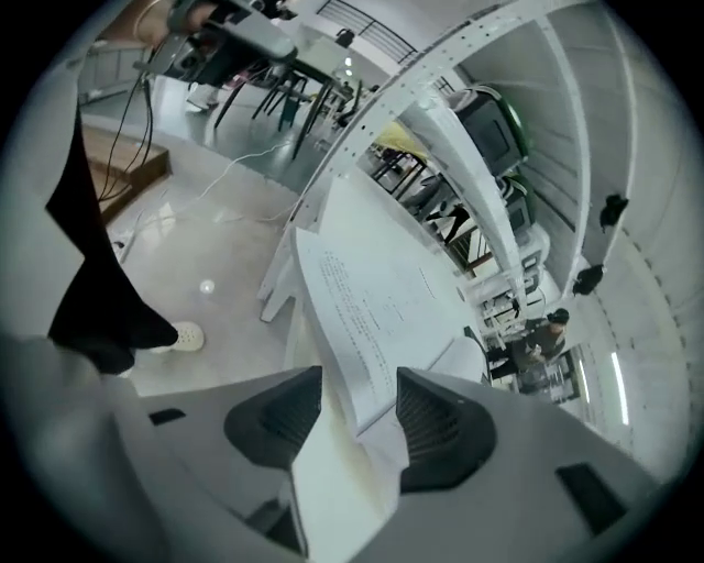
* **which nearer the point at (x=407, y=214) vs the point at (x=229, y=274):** the point at (x=229, y=274)
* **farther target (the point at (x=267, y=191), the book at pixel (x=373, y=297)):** the point at (x=267, y=191)
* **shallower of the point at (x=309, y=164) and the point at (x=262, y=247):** the point at (x=262, y=247)
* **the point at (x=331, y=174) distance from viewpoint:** 35.3cm
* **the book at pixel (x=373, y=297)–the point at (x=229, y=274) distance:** 86.2cm
